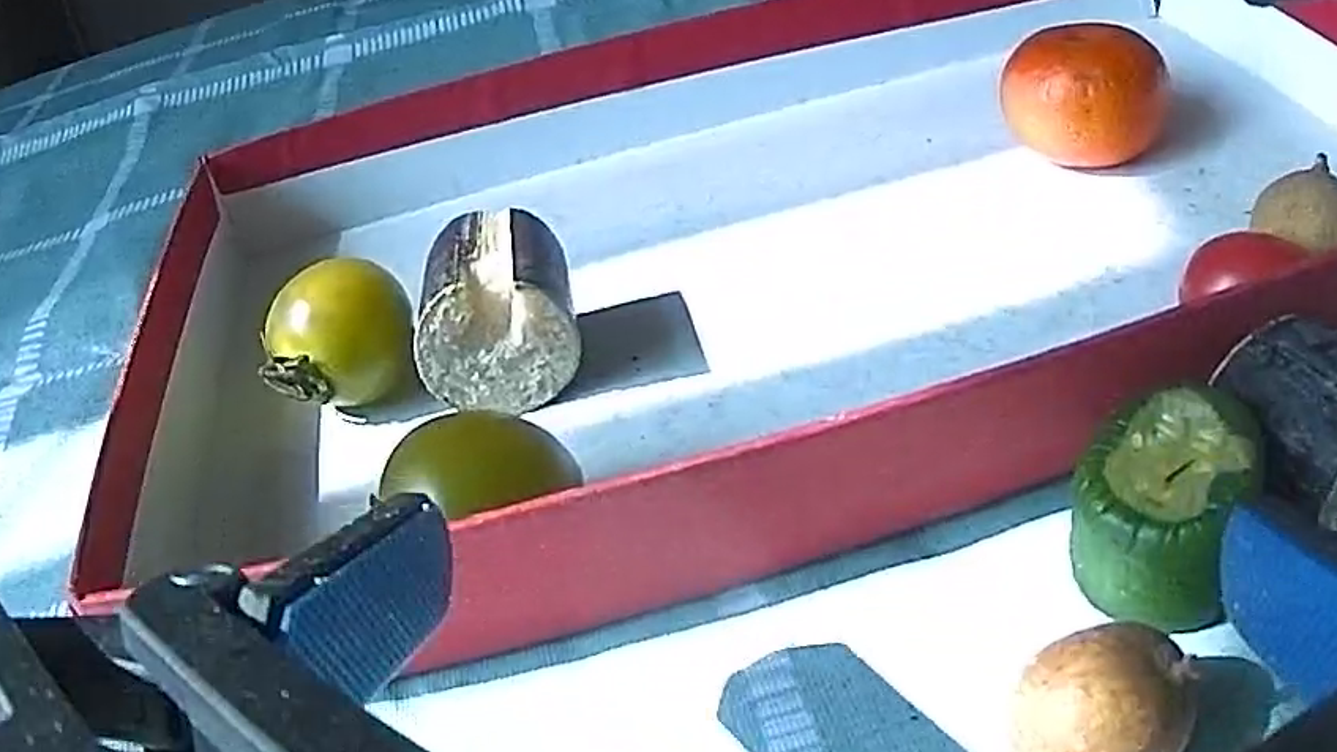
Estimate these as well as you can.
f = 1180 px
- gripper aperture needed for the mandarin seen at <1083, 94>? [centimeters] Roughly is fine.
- 5 cm
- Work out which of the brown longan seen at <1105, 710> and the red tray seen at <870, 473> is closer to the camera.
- the brown longan
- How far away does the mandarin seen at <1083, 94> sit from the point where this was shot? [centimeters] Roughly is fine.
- 30 cm
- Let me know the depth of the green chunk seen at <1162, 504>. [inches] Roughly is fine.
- 7 in
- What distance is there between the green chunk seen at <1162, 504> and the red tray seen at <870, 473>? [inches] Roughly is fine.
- 2 in
